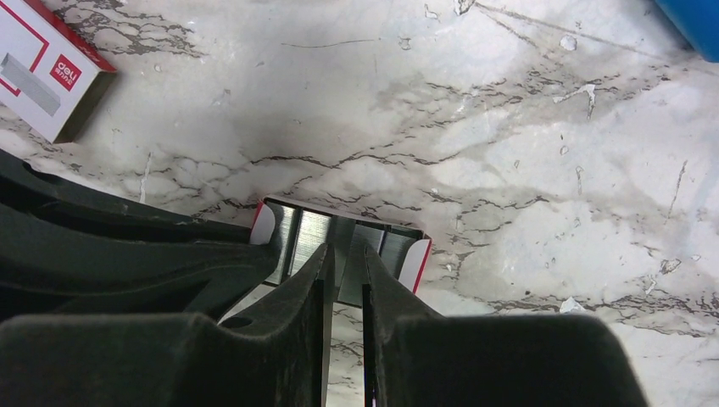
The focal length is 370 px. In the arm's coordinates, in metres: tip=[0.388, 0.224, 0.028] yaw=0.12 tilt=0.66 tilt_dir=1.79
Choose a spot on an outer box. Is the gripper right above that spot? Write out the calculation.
Outer box: pixel (56, 74)
Spot straight below the gripper: (352, 242)
Offset right in the picture ≈ -0.112 m
Offset up in the picture ≈ 0.071 m
Picture right, in the arm's axes = (cos(yaw), sin(yaw)) = (cos(0.12), sin(0.12)) = (0.993, 0.120)
Picture up, in the arm's axes = (-sin(yaw), cos(yaw)) = (-0.120, 0.993)
Move = offset right × picture right + offset up × picture up = -0.112 × (0.993, 0.120) + 0.071 × (-0.120, 0.993) = (-0.120, 0.057) m
New position = tip + move = (0.388, 0.224) + (-0.120, 0.057) = (0.268, 0.281) m
Distance to move = √((-0.120)² + 0.057²) = 0.133 m
Lined up (within 0.02 m)? 0.133 ≥ 0.02, so no
